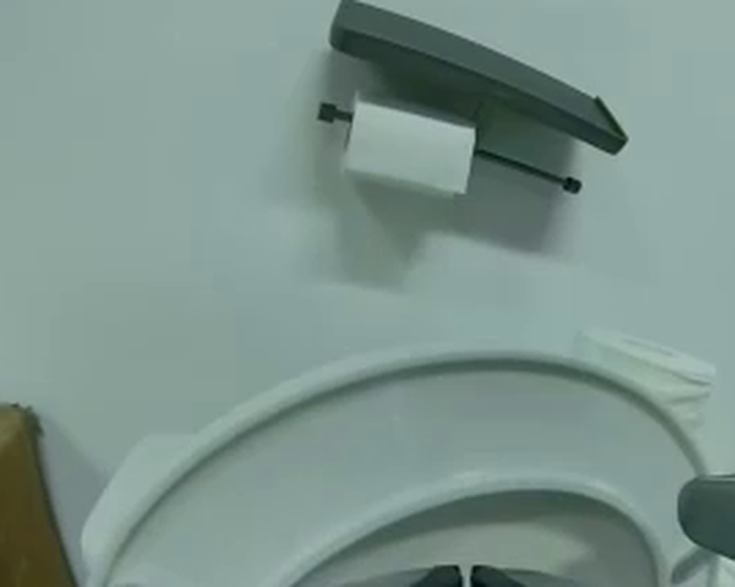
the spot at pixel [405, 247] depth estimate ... 42.5 cm
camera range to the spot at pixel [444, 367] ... 14.4 cm
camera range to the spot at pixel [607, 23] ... 40.6 cm
